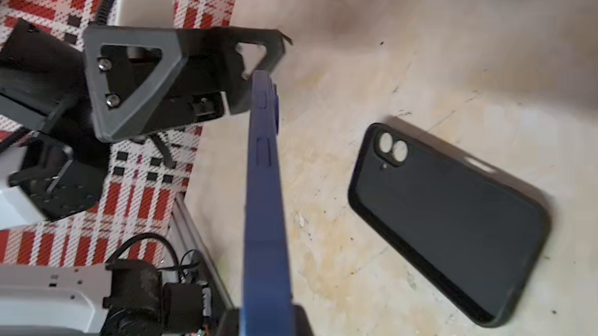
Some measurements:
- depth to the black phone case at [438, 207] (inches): 10.5
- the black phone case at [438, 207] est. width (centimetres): 7.5
